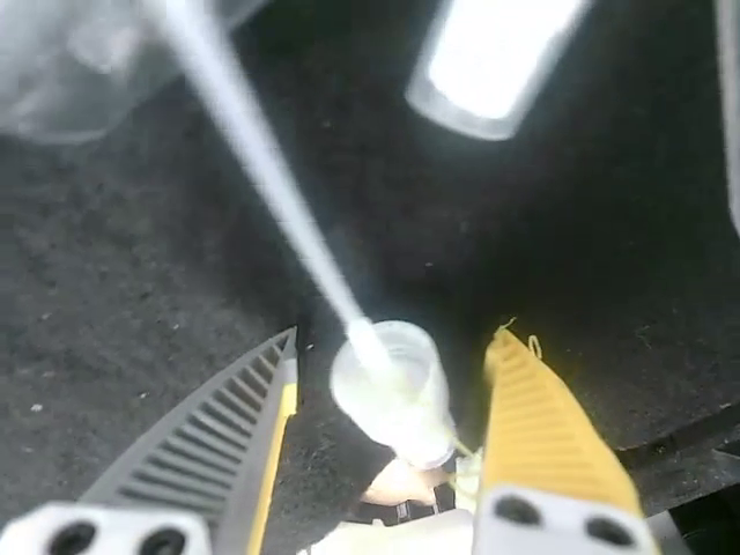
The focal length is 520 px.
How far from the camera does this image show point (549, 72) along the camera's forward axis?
0.10m

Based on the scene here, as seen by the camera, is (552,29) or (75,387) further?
(75,387)

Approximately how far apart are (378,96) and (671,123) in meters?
0.06

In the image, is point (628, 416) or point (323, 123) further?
point (628, 416)

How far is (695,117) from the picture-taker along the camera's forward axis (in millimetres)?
106

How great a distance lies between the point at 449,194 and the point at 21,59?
0.276 feet

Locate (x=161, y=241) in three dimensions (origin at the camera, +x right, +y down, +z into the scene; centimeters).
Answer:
(-4.3, -0.6, 11.5)

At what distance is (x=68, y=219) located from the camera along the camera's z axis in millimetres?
111

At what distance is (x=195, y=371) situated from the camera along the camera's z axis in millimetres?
137

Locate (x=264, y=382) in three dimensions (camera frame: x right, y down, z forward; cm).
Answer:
(-1.9, 2.3, 10.9)

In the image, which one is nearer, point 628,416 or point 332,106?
point 332,106

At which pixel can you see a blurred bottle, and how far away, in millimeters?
(81, 69), 94 millimeters

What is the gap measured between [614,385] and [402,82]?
0.348ft

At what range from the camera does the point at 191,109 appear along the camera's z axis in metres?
0.10

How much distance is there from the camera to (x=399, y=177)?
0.11m

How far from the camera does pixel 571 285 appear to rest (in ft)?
0.42

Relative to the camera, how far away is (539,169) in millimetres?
111

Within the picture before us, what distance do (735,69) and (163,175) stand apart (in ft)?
0.37
